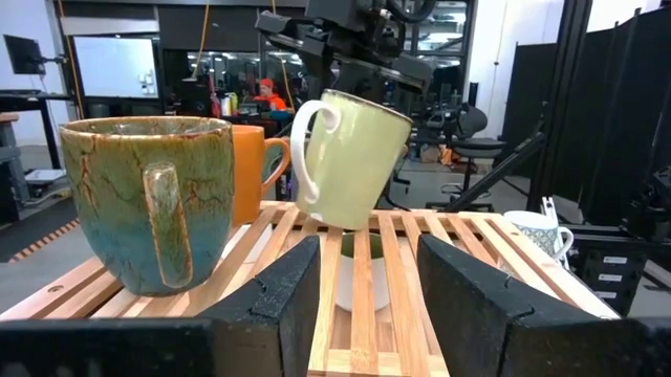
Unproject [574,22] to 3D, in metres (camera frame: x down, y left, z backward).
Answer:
(-0.338, -0.470, -0.669)

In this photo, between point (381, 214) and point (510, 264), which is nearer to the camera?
point (510, 264)

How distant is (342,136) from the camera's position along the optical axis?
0.953 feet

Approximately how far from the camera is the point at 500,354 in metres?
0.06

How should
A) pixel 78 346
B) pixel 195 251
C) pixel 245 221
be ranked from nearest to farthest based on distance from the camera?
pixel 78 346 → pixel 195 251 → pixel 245 221

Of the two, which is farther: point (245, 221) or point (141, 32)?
point (141, 32)

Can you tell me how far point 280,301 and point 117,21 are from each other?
5.46 m

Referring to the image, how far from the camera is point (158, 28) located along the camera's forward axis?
13.987ft

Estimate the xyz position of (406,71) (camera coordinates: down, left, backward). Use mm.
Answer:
(-119, -67, -336)

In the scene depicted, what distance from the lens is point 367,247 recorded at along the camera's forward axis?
32.2cm

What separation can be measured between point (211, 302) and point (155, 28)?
5.08 m

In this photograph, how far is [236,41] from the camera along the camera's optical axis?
14.042ft

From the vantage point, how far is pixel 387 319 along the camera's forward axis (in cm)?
23.3

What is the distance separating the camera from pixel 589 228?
0.79 metres

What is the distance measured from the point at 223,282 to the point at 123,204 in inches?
3.82

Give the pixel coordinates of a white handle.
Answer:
(300,149)

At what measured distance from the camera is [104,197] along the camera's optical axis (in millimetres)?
189

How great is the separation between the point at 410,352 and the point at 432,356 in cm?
1.2
